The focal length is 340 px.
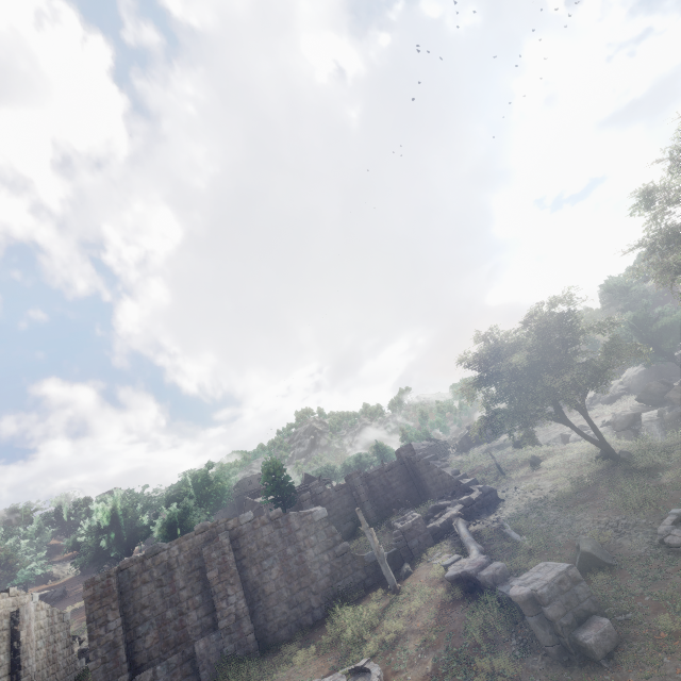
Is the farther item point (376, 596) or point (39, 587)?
point (39, 587)

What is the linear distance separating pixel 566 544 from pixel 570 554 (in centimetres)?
87

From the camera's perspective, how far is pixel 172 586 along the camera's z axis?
15820 mm

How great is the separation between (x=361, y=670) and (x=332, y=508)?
15.9 m

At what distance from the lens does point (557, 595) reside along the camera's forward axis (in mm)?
8367

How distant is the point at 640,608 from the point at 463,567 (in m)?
5.42

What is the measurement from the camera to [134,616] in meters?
15.2

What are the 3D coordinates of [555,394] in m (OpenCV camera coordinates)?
(11.87, 2.96, 18.75)

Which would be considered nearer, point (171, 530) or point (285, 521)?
point (285, 521)

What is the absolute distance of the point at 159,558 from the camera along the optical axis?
16.3 m

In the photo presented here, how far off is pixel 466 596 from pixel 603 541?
505 centimetres

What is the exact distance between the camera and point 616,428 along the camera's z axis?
45.5m

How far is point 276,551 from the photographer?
1691 centimetres

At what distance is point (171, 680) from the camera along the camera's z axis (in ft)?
46.6

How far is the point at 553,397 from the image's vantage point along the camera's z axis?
18.8 m

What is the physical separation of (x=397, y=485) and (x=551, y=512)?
1398 centimetres

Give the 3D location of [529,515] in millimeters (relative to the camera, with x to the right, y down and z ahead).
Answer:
(8944, 8289, 16125)

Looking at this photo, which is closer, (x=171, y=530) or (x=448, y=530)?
(x=448, y=530)

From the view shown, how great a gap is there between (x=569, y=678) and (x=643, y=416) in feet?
155

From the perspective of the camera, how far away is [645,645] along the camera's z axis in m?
7.36

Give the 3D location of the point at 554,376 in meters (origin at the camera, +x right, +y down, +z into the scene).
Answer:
(11.10, 1.85, 17.62)

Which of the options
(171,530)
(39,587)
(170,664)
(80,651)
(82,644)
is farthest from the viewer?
(39,587)

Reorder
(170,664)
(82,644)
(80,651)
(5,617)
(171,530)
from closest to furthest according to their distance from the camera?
(170,664)
(5,617)
(80,651)
(82,644)
(171,530)
